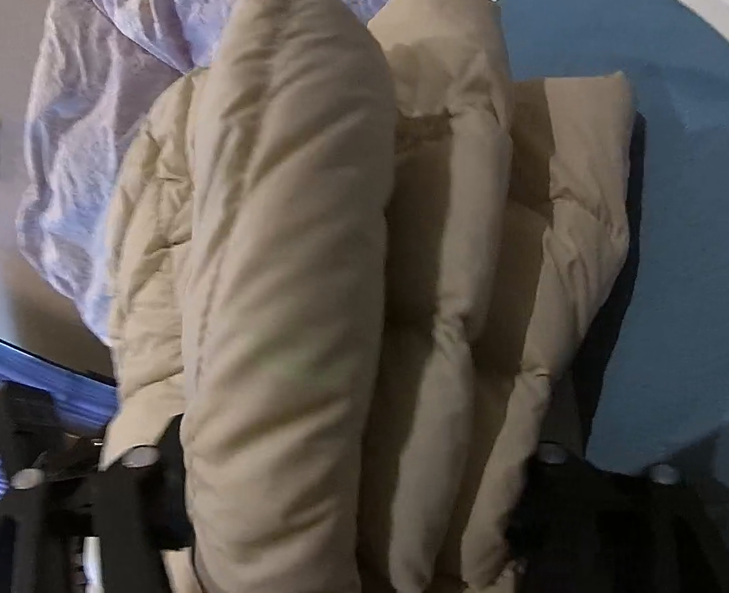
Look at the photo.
> farther from camera: the surface at (603, 160) than the surface at (569, 17)?
No
> How far into the scene is the surface at (414, 164), counting from the camera? Reply in plain English.
Approximately 0.078 m.
> Looking at this photo, what's the depth of the surface at (503, 467)? Reply in plain English.
Around 0.076 m.
> What's the range from the camera to the surface at (607, 310)? Reply in plain English.
The surface at (607, 310) sits about 0.109 m away.
> Now determine: the surface at (89, 233) or the surface at (617, 133), which is farther from the camera? Reply in plain English.
I'd go with the surface at (89, 233).
